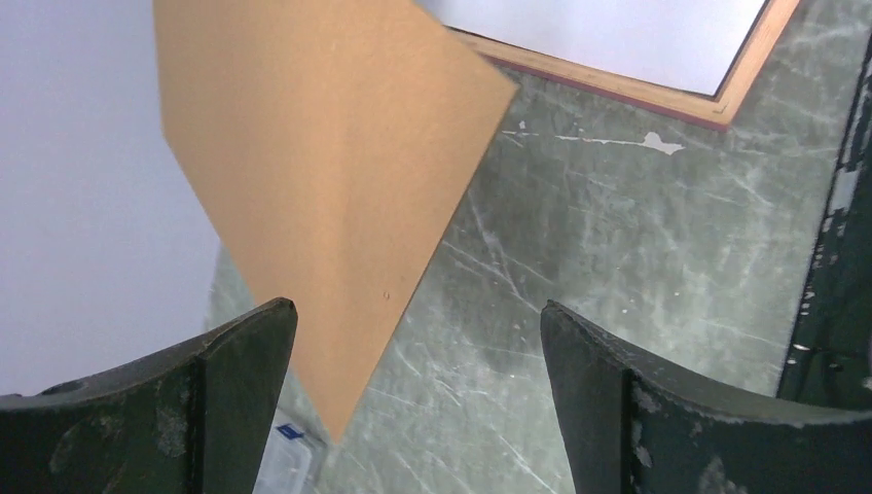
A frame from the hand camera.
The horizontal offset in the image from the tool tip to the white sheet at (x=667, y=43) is 20.6 cm right.
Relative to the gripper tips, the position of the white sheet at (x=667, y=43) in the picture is higher.
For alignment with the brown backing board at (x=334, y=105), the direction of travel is left.
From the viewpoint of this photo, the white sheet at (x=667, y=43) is 38.3 cm away.
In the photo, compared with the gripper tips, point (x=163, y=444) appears lower.
